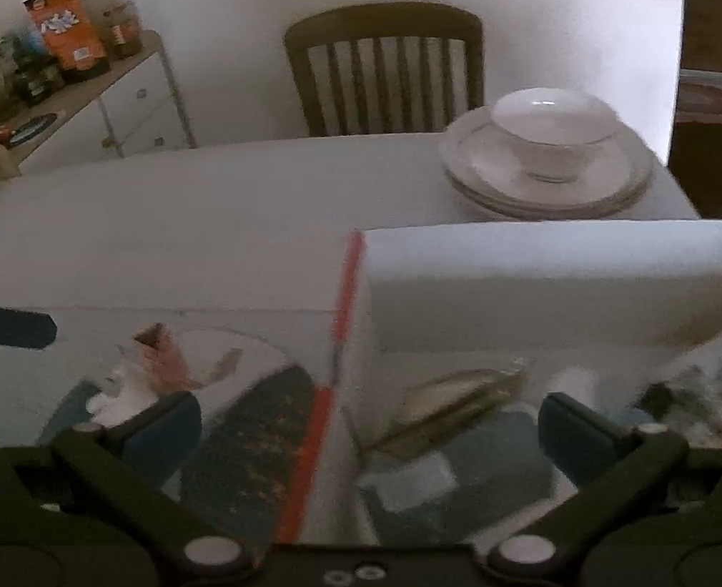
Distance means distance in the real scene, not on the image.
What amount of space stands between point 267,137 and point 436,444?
1.255m

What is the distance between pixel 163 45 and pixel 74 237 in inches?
34.15

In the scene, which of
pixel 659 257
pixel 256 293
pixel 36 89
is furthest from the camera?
pixel 36 89

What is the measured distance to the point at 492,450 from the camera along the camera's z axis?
0.233m

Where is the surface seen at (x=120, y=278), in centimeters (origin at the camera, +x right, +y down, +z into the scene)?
(-24.5, -1.4, 50.3)

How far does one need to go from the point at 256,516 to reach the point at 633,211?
415 mm

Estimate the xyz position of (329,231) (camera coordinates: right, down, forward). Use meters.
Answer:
(-0.029, -0.059, 0.501)

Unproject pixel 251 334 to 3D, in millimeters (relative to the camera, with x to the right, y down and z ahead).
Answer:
(-87, 33, 417)

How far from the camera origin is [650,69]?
1.056 metres

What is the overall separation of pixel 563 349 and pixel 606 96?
1038 mm

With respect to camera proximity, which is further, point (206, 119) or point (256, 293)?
point (206, 119)

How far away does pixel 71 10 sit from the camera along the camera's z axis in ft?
3.136

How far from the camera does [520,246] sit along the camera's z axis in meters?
0.300

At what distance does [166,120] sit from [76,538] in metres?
1.393

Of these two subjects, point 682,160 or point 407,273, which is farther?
point 682,160

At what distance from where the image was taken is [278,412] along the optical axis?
0.358 m

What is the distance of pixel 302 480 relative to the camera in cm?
20.1

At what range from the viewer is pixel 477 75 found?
103.8 cm

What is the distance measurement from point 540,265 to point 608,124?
0.193 m

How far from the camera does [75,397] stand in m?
0.395

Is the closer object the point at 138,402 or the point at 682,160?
the point at 138,402

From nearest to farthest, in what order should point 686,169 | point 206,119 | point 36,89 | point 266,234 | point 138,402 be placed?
point 138,402, point 266,234, point 36,89, point 206,119, point 686,169

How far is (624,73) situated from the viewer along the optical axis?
107.9 centimetres
